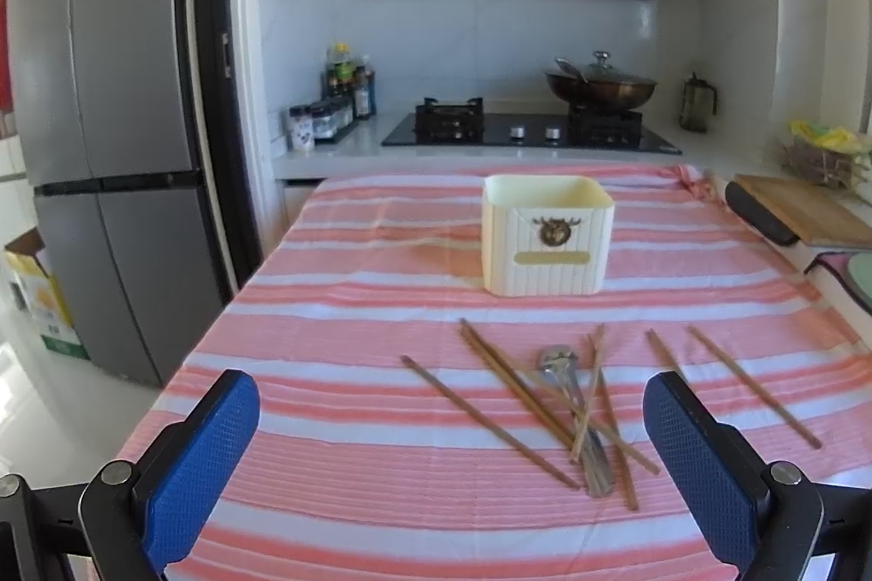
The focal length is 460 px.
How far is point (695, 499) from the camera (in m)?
0.075
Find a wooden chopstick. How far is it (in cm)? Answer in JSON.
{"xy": [406, 361], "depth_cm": 47.9}
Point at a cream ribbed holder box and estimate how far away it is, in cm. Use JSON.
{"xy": [546, 227], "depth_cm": 54.5}
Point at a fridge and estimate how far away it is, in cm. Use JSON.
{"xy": [77, 83], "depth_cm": 90.2}
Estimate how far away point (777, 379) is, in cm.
40.9
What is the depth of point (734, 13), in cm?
106.0
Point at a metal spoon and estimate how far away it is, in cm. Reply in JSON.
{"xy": [558, 361], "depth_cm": 47.1}
